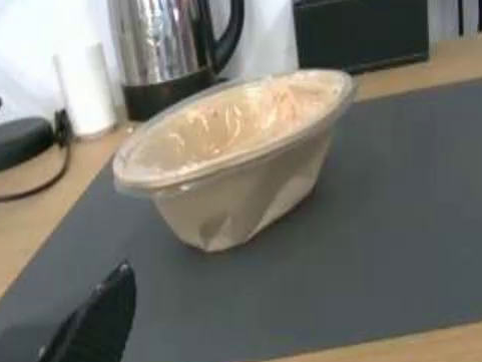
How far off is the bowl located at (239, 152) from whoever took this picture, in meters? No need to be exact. Roughly 0.31 meters.
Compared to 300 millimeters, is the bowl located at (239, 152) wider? No
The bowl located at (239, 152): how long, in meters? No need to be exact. I'd say 0.18 meters.
